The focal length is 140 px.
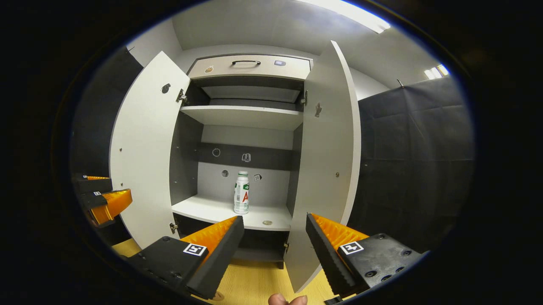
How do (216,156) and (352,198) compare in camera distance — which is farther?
(216,156)

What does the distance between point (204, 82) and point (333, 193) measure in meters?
0.627

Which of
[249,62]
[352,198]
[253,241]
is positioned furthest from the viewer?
[253,241]

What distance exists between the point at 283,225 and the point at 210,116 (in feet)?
1.904

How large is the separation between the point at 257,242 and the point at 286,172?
1.466ft

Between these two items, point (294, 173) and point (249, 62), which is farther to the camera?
point (294, 173)

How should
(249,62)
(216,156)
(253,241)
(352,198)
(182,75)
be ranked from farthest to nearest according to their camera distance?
1. (216,156)
2. (253,241)
3. (249,62)
4. (182,75)
5. (352,198)

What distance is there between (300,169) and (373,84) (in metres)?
2.895

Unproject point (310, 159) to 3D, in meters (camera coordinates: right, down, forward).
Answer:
(0.095, 0.010, 0.328)

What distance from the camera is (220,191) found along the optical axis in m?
0.705

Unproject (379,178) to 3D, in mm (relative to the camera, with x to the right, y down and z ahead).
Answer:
(802, 197, 775)

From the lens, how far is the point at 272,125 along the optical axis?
631mm

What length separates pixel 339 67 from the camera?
0.593 feet

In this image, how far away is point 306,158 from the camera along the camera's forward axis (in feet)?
1.175

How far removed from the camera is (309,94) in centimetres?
36.5

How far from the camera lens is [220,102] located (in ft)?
2.245

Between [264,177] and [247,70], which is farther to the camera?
[264,177]

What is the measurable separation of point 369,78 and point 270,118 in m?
2.825

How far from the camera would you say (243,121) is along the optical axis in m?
0.593

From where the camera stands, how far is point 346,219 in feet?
0.516

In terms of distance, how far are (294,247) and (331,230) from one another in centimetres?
31.8

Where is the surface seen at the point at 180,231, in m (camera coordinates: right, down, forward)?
(-0.412, 0.388, 0.418)

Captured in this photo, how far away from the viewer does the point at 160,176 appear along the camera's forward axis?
0.340 metres
